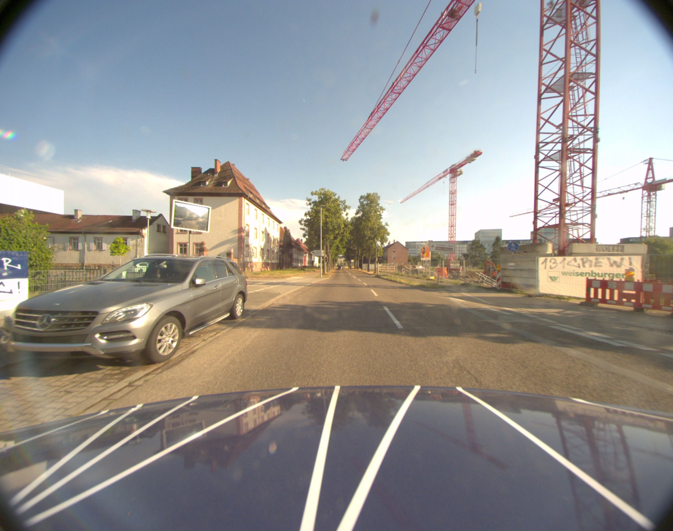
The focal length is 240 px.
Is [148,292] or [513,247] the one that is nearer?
[148,292]

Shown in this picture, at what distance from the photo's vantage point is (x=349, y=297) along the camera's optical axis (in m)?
11.9

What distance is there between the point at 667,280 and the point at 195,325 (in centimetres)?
5437

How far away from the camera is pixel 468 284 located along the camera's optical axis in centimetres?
1800

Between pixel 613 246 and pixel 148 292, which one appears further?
pixel 613 246

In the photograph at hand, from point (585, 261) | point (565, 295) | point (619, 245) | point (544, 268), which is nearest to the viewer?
point (585, 261)

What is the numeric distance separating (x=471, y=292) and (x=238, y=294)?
41.7 ft

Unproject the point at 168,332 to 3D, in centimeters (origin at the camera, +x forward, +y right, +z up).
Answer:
(381, -273, -104)

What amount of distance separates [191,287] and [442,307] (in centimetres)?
819

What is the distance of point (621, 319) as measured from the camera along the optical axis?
7328 millimetres

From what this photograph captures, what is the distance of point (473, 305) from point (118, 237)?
1538 inches

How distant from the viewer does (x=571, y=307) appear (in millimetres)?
9092

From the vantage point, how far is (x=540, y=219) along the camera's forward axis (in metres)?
16.0

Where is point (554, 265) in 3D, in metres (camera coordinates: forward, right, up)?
(10.81, 9.91, 0.13)

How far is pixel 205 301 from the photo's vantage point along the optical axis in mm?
4931

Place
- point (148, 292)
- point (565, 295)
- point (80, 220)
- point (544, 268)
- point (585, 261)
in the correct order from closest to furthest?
point (148, 292) < point (585, 261) < point (565, 295) < point (544, 268) < point (80, 220)

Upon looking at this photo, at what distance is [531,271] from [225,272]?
16709mm

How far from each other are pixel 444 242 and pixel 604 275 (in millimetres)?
8284

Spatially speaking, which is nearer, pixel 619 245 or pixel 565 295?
pixel 565 295

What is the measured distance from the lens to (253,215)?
3877 centimetres

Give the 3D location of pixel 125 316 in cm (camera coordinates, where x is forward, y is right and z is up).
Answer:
(329, -296, -68)

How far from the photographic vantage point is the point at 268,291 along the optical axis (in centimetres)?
1382

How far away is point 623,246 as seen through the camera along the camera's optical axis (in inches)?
492
